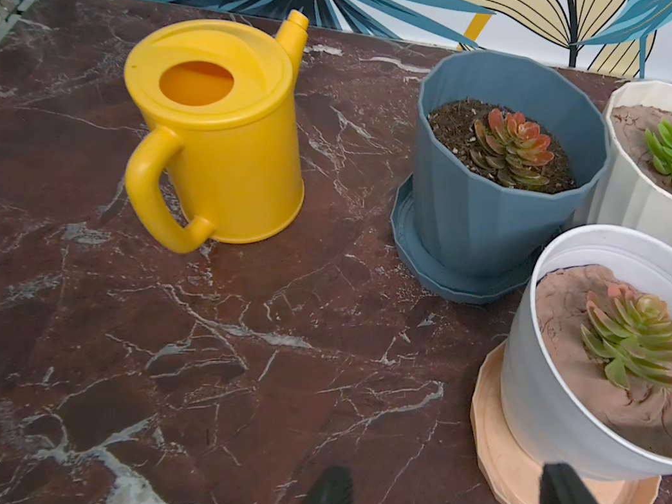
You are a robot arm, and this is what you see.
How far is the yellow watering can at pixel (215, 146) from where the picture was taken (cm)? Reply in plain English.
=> That's 28.9 centimeters.
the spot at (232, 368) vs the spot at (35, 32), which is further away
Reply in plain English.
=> The spot at (35, 32) is further.
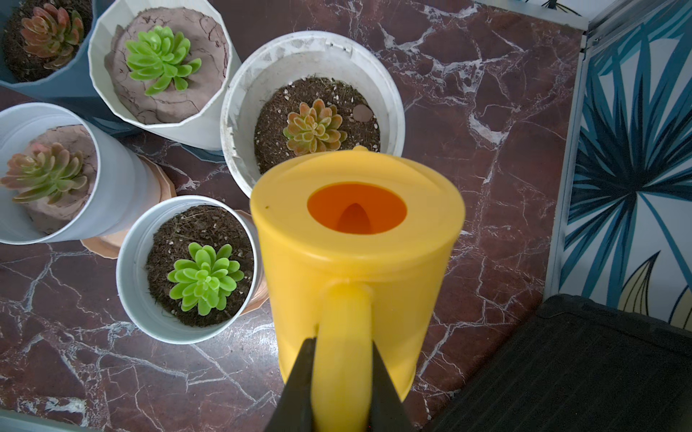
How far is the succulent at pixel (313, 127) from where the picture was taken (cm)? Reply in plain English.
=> That's 24.2 centimeters.
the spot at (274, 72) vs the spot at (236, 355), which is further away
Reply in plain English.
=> The spot at (236, 355) is further.
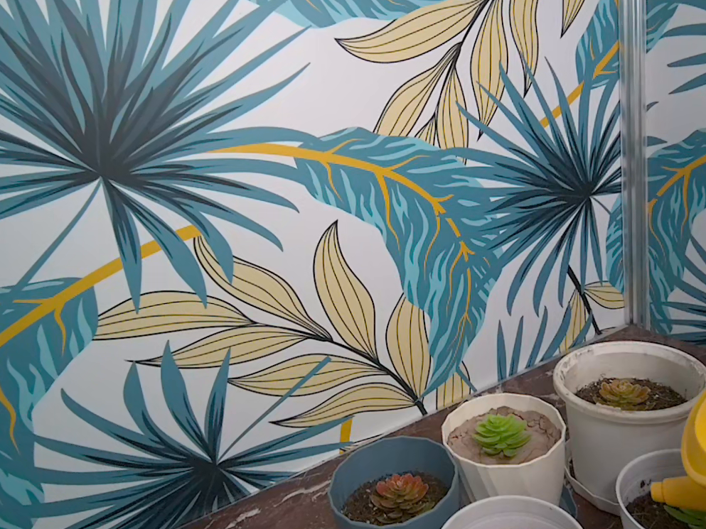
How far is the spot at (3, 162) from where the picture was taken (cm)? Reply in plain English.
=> That's 59.3 centimeters.
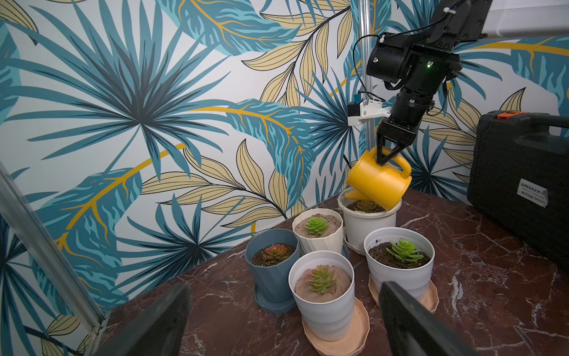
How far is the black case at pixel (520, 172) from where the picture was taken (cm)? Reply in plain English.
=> That's 49.0 centimeters.
